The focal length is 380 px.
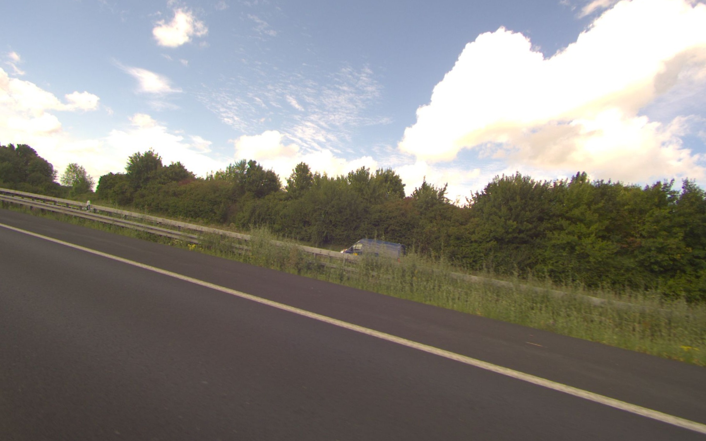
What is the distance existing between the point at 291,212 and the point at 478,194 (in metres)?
22.3

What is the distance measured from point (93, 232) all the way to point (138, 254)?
21.6 ft

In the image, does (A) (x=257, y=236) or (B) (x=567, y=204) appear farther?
(B) (x=567, y=204)

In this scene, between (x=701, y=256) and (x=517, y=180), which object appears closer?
(x=701, y=256)

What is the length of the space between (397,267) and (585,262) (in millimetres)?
32488

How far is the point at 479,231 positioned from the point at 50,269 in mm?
37594

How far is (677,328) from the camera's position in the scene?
8386mm

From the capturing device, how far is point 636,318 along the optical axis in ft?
28.8

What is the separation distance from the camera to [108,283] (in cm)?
667

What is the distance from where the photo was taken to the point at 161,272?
8.47 m

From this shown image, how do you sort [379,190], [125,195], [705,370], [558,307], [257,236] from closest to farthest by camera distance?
[705,370] → [558,307] → [257,236] → [379,190] → [125,195]

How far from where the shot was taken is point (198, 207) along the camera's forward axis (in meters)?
53.2

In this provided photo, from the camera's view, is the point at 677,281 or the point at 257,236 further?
the point at 677,281

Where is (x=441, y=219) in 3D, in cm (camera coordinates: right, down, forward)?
(1026, -9, 4427)

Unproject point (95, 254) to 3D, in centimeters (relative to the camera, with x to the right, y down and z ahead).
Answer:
(-661, 85, 969)

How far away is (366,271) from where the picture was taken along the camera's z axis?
11.6 meters

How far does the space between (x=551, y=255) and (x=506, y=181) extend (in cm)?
865

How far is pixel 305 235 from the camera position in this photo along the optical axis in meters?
46.2

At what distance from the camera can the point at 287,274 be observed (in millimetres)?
10695

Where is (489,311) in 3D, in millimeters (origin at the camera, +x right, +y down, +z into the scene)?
(3221, 2077, 9033)

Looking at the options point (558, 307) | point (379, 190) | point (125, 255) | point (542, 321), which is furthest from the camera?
point (379, 190)

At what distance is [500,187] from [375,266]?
1278 inches

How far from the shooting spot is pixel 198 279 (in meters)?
8.20
